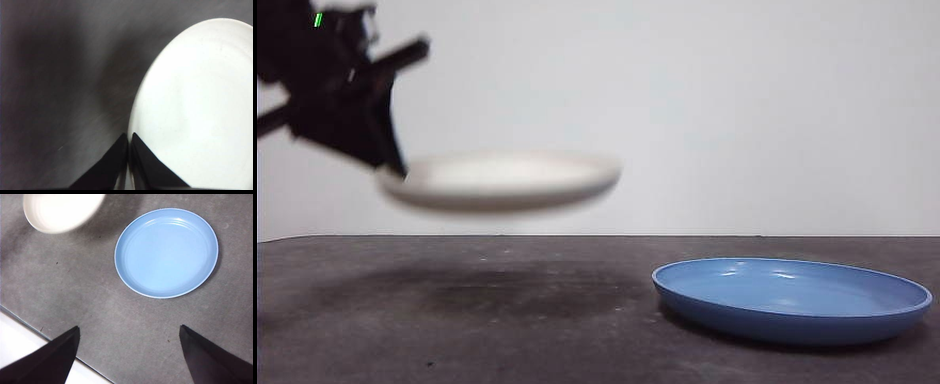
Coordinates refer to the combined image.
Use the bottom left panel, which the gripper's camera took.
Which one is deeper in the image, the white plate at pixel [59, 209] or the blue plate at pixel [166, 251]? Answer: It's the white plate.
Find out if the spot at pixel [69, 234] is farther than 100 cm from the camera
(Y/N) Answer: N
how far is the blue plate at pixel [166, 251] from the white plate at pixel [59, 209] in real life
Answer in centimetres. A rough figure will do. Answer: Approximately 28 cm.
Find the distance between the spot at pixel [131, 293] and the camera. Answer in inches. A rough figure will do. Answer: Close to 14 in.
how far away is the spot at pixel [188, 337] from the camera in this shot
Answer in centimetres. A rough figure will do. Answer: The depth is 10 cm.
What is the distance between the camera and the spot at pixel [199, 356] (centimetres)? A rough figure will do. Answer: I'd say 9 cm.
